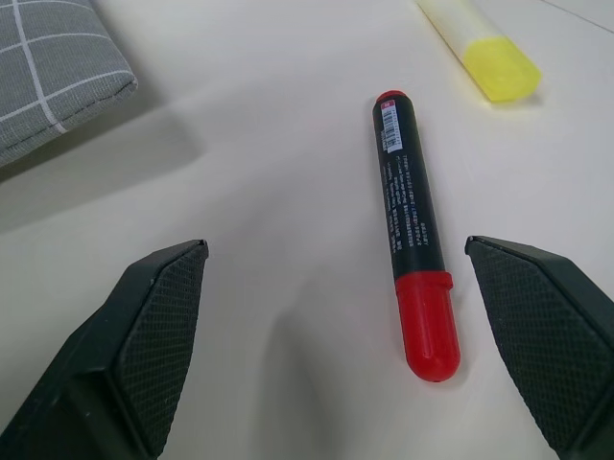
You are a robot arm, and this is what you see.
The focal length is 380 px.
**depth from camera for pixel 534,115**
Approximately 0.179 m.

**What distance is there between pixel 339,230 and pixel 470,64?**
About 0.120 m apart.

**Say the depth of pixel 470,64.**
It's 0.190 m away.

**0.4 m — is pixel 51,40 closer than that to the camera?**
yes

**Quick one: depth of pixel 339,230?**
Pixel 339,230 sits about 0.144 m away.

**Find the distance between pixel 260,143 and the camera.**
Pixel 260,143 sits about 0.171 m away.

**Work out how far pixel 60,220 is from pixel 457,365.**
That's roughly 0.151 m.

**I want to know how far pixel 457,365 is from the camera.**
0.113 m or so.

